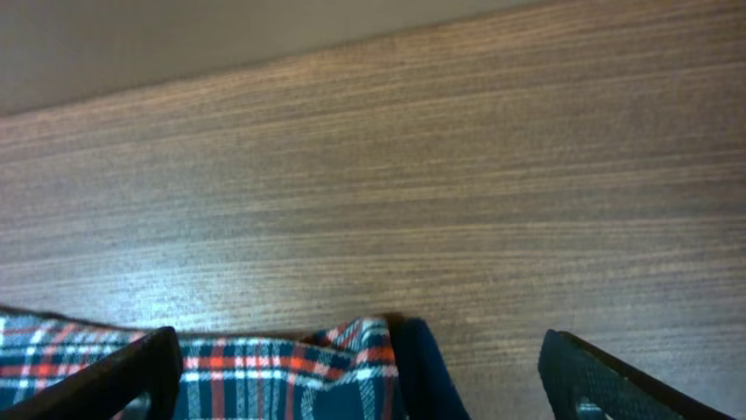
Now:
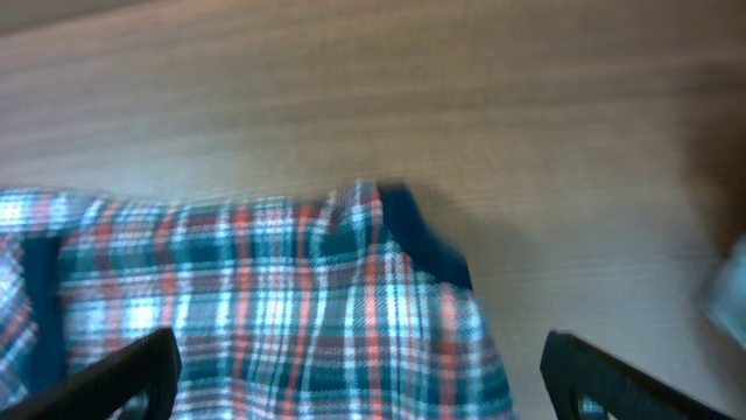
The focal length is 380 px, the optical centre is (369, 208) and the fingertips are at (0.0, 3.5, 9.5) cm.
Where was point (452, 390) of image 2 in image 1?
out of view
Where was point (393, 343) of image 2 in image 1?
out of view
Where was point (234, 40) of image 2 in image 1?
[227, 133]
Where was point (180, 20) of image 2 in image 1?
[168, 111]
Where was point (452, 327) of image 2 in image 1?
out of view
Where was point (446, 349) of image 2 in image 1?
out of view
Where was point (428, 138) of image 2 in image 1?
[451, 256]
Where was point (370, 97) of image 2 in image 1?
[381, 204]
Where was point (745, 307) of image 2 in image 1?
out of view
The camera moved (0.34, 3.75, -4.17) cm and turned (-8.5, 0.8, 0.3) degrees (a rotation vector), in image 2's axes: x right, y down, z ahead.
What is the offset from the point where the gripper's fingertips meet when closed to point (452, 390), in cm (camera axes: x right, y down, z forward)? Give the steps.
Match in image 1: out of view, so can't triangulate
Depth by eye: about 20.7 cm
Right of the camera = (x - centre x) * depth / focal length = (452 - 369) * 20.7 / 380 = 4.5 cm
Down from the camera = (y - centre y) * depth / focal length = (390 - 208) * 20.7 / 380 = 9.9 cm
Offset = (right, down, depth) - fingertips = (4.5, 9.9, 20.7) - (0.0, 3.5, 9.5) = (4.5, 6.4, 11.2) cm
If I closed now, would that point be between the fingertips? no
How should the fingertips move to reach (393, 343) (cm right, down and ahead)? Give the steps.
Match in image 1: out of view, so can't triangulate
Depth by eye: about 21.4 cm
Right of the camera = (x - centre x) * depth / focal length = (393 - 369) * 21.4 / 380 = 1.4 cm
Down from the camera = (y - centre y) * depth / focal length = (343 - 208) * 21.4 / 380 = 7.6 cm
Offset = (right, down, depth) - fingertips = (1.4, 7.6, 21.4) - (0.0, 3.5, 9.5) = (1.4, 4.1, 11.9) cm
If I closed now, would that point be between the fingertips? no
